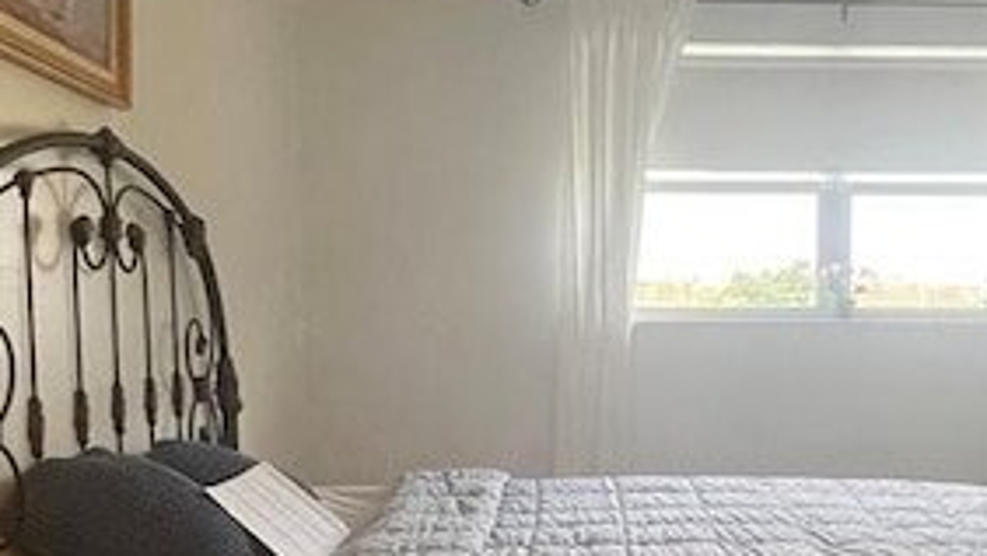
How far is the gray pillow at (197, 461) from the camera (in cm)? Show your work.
Endpoints: (151, 446), (240, 475)
Actual span ≈ 19.0 cm
Span in the image = √((240 − 151)² + (475 − 446)²) = 94 px
Focal length ≈ 1230 px
Depth = focal length × actual span ÷ span in the image = 1230 × 19.0 ÷ 94 = 248.6 cm
